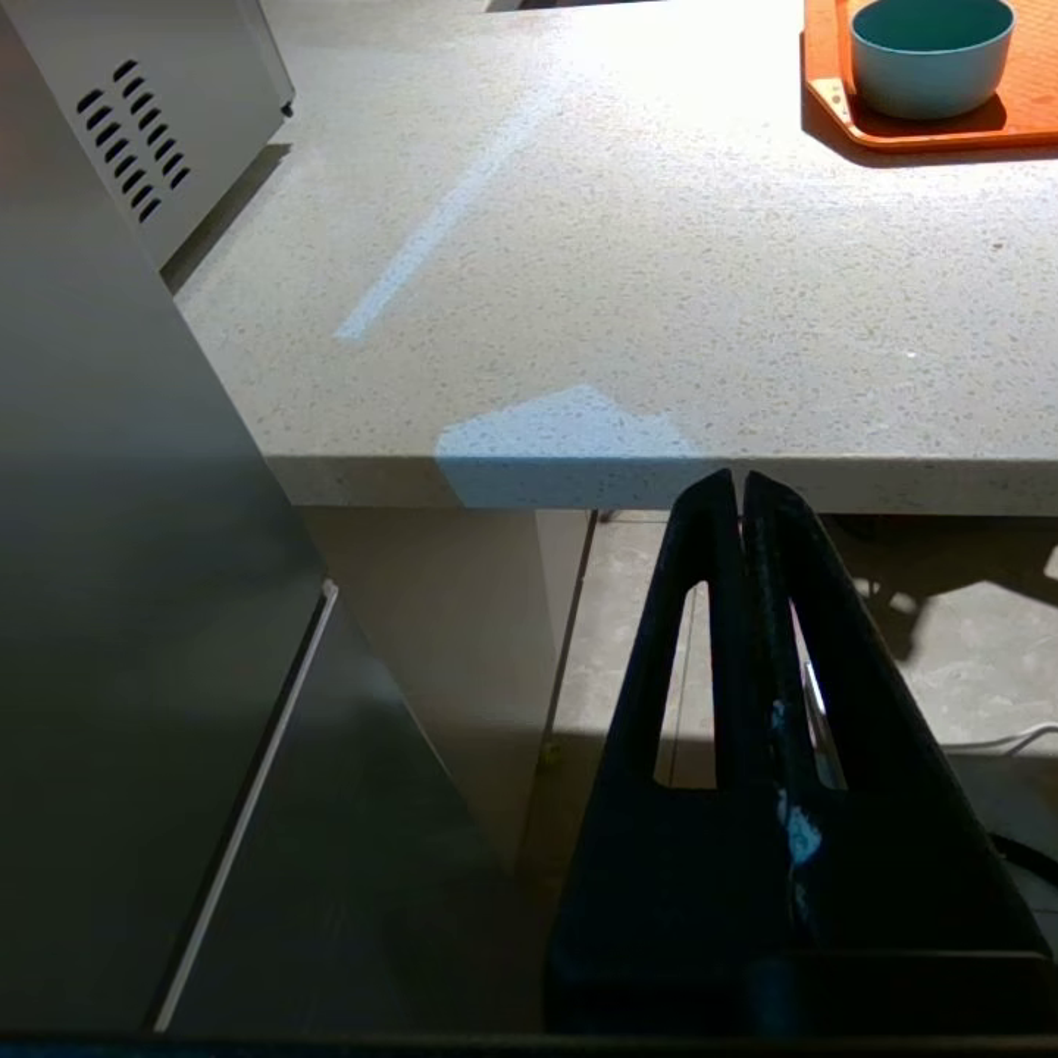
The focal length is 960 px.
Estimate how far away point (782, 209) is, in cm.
60.7
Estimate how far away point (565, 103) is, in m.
0.74
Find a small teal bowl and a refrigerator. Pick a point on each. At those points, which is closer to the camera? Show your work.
Small teal bowl: at (926, 75), depth ≈ 62.3 cm
Refrigerator: at (90, 813), depth ≈ 31.4 cm
Comparison: 31.4 < 62.3
Closer: refrigerator
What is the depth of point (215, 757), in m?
0.39
